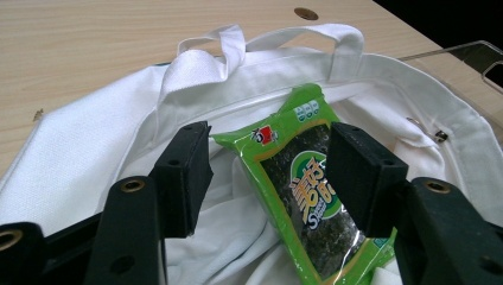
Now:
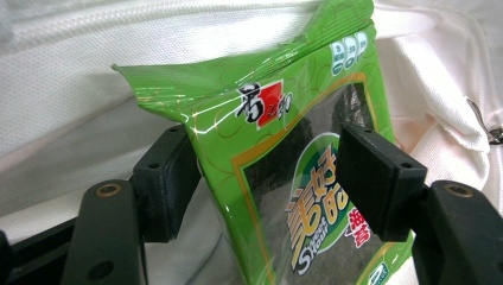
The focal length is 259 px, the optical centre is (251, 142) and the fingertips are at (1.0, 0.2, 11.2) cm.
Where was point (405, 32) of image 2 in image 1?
[353, 94]
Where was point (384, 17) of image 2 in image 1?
[333, 90]
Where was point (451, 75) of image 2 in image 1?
[393, 108]
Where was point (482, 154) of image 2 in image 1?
[432, 148]
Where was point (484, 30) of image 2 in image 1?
[396, 80]
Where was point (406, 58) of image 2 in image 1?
[361, 107]
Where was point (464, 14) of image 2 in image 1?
[381, 76]
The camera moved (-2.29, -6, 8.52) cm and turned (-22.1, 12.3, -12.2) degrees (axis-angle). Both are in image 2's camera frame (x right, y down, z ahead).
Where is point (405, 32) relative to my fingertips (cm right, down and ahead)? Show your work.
Match in image 1: (353, 94)
Lens distortion: small
Corrected for the turn = (353, 94) rotated by (22.1, -12.3, 12.2) degrees = (322, 5)
Parallax in x = 322 − 405 = -83 px
Pixels from centre = 322 − 251 = 71 px
Depth = (focal length × move right − pixels from centre × move ahead) ÷ parallax = (259 × (-2.29) − 71 × 8.52) ÷ (-83) = (-593.11 − 604.92) ÷ (-83) = -1198.03 ÷ (-83) = 14.4 cm
Right of the camera = (x − centre x) × depth ÷ focal length = (405 − 251) × 14.4 ÷ 259 = 8.6 cm
Down from the camera = (y − centre y) × depth ÷ focal length = (32 − 142) × 14.4 ÷ 259 = -6.1 cm
Offset = (right, down, depth) − fingertips = (8.6, -6.1, 14.4) − (1.0, 0.2, 11.2) = (7.6, -6.3, 3.2) cm
Between the fingers? no
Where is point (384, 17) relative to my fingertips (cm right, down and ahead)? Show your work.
Match in image 1: (333, 90)
Lens distortion: small
Corrected for the turn = (333, 90) rotated by (22.1, -12.3, 12.2) degrees = (304, -6)
Parallax in x = 304 − 384 = -80 px
Pixels from centre = 304 − 251 = 53 px
Depth = (focal length × move right − pixels from centre × move ahead) ÷ parallax = (259 × (-2.29) − 53 × 8.52) ÷ (-80) = (-593.11 − 451.56) ÷ (-80) = -1044.67 ÷ (-80) = 13.1 cm
Right of the camera ≈ 6.9 cm
Down from the camera ≈ -6.4 cm
Offset = (right, down, depth) − fingertips = (6.9, -6.4, 13.1) − (1.0, 0.2, 11.2) = (5.9, -6.6, 1.9) cm
Between the fingers? no
